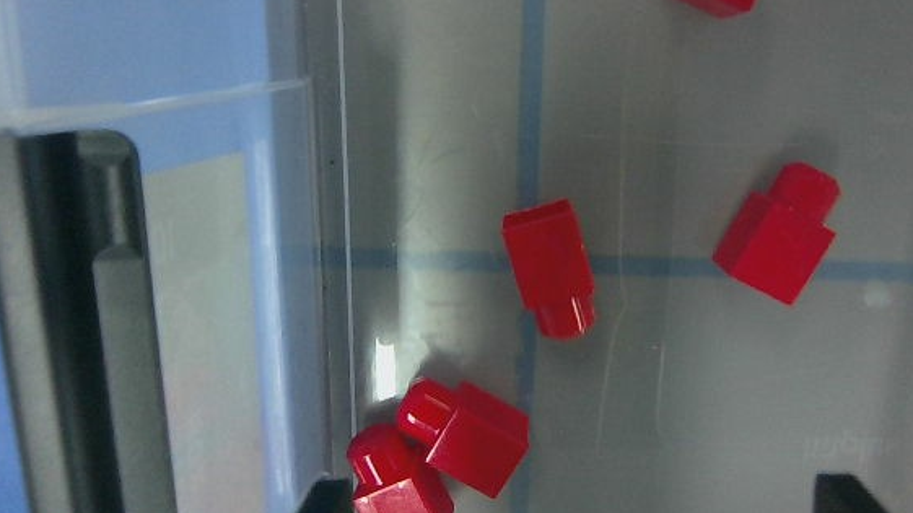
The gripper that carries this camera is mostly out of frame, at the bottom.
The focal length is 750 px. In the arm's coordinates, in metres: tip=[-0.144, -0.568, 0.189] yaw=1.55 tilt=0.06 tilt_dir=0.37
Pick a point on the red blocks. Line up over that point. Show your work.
Red blocks: at (549, 261)
Going straight down, the gripper lands at: (544, 299)
Gap right in the picture: about 0.003 m
Gap up in the picture: about 0.016 m
Picture right, in the arm's axes = (cos(yaw), sin(yaw)) = (cos(1.55), sin(1.55)) = (0.021, 1.000)
Picture up, in the arm's axes = (-sin(yaw), cos(yaw)) = (-1.000, 0.021)
Move = gap right * picture right + gap up * picture up = 0.003 * (0.021, 1.000) + 0.016 * (-1.000, 0.021) = (-0.016, 0.003) m
Goal = tip + move = (-0.144, -0.568) + (-0.016, 0.003) = (-0.160, -0.565) m
Distance to move = sqrt((-0.016)^2 + 0.003^2) = 0.016 m
Already lined up (within 0.02 m)? 0.016 < 0.02, so yes
